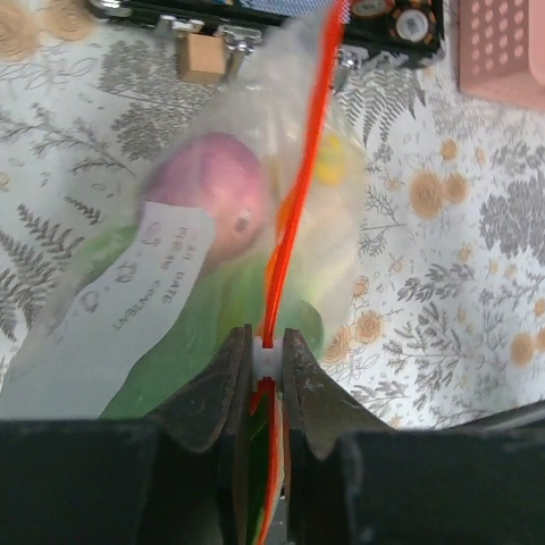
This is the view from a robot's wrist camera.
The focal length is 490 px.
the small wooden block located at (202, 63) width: 3.3cm
